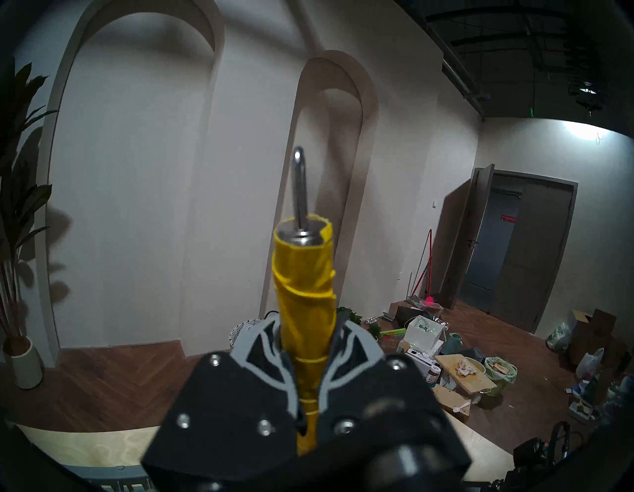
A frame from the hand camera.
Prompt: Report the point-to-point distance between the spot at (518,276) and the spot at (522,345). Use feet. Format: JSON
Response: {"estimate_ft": 3.5}

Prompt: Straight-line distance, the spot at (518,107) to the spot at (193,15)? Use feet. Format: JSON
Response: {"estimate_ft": 17.1}

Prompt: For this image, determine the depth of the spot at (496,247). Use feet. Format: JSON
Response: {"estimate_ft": 16.0}

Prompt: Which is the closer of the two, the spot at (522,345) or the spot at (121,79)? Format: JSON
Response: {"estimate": "spot at (121,79)"}

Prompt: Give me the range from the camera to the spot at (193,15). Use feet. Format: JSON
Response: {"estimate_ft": 3.7}

